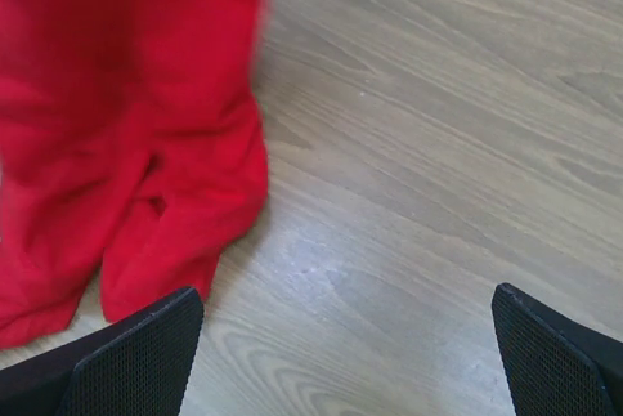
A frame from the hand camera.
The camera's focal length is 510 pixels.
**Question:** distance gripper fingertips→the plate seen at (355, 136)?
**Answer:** No plate visible

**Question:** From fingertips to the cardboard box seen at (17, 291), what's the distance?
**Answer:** Not in view

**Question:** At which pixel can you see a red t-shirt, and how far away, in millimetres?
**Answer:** (115, 124), 316 mm

